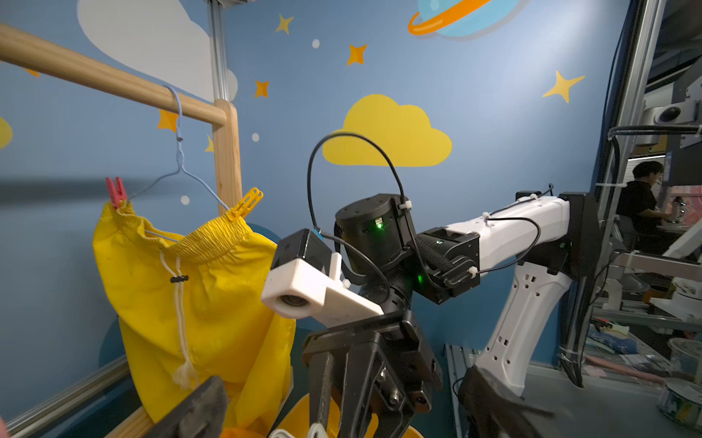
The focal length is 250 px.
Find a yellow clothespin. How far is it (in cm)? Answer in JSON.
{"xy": [242, 208], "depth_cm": 34.6}
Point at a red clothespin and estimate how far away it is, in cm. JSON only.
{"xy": [118, 193], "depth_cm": 39.8}
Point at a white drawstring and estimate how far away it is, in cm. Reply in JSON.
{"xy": [184, 376], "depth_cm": 38.8}
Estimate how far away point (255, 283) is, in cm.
34.5
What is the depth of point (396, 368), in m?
0.172
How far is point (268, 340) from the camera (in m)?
0.349
